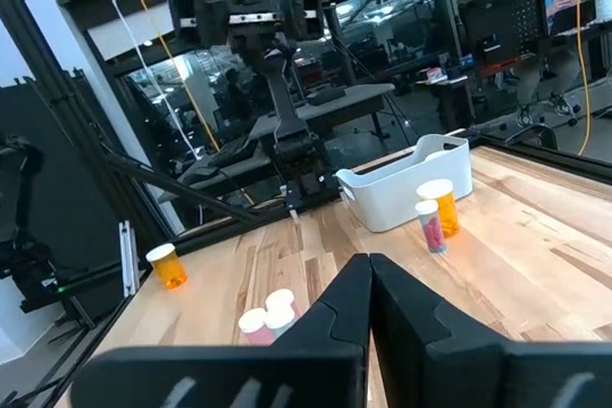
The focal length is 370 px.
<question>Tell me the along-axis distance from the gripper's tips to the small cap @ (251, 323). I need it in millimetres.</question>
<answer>Estimated 181 millimeters.</answer>
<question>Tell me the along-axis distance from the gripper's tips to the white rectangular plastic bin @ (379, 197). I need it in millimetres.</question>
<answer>Estimated 397 millimeters.</answer>
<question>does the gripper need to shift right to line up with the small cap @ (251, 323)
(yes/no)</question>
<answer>no</answer>
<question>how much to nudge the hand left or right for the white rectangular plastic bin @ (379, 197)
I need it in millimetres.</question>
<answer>Roughly 47 millimeters right for the white rectangular plastic bin @ (379, 197).</answer>
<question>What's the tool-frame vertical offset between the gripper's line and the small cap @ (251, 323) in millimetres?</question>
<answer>Target offset 163 millimeters down.</answer>
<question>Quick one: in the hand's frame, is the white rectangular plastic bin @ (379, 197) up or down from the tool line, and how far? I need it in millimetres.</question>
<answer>For the arm to point straight at the white rectangular plastic bin @ (379, 197), its up/down shift in gripper coordinates is 117 millimeters down.</answer>
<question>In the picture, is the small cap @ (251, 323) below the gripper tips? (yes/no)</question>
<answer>Yes.</answer>
